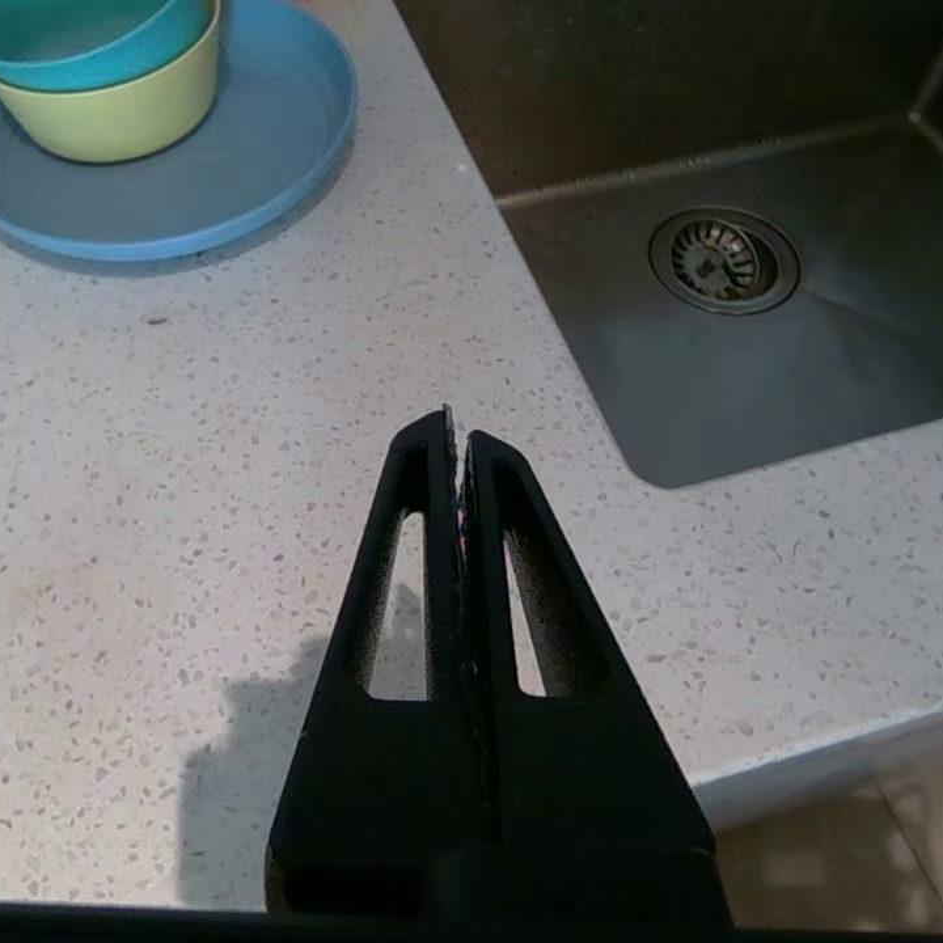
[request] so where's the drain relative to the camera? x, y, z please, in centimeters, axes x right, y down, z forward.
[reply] (28.3, -18.0, 69.1)
